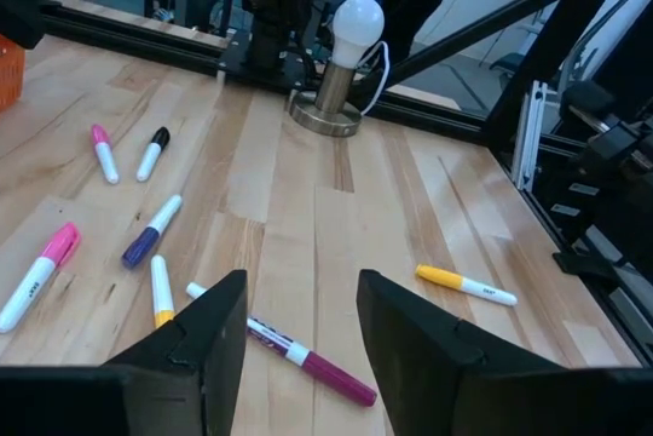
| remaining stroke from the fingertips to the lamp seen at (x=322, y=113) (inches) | 17 |
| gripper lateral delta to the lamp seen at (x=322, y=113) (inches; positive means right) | 2 |
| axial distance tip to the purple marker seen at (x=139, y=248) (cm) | 15 |
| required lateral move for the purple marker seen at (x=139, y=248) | left |
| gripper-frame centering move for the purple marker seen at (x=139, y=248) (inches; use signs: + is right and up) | [-4, -2] |
